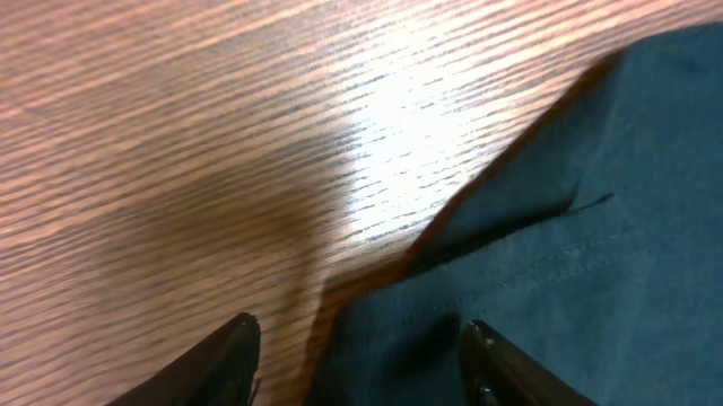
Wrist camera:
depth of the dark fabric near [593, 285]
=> 5.4 inches
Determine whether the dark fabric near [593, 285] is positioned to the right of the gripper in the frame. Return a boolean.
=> True
